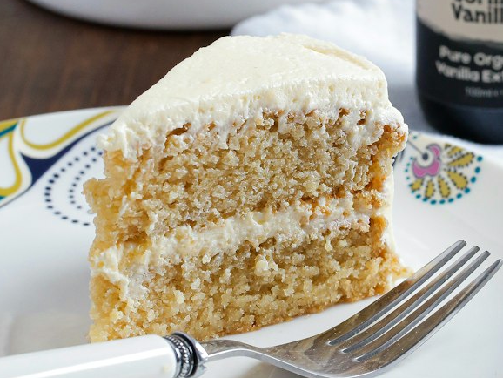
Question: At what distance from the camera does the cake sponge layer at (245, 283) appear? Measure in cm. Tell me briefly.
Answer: Maybe 60.7 cm.

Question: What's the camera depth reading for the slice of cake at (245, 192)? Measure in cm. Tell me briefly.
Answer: 60.0 cm.

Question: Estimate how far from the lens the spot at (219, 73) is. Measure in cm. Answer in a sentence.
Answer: Its depth is about 59.6 cm.

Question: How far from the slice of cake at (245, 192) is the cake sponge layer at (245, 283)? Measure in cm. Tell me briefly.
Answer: Roughly 2.5 cm in a straight line.

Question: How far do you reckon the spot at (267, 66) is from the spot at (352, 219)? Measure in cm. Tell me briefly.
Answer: About 4.8 cm apart.

